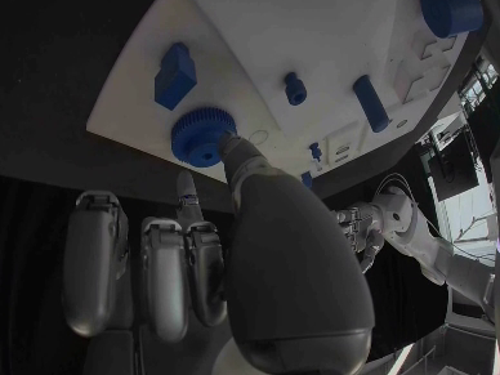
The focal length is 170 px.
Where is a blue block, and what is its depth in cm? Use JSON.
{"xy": [177, 76], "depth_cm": 7.3}
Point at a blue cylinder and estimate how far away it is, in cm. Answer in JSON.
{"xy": [366, 93], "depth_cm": 10.2}
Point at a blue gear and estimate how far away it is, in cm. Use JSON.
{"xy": [196, 134], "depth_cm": 13.6}
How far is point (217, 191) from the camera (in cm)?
30.8
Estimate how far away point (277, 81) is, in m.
0.104
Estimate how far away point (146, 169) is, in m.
0.193
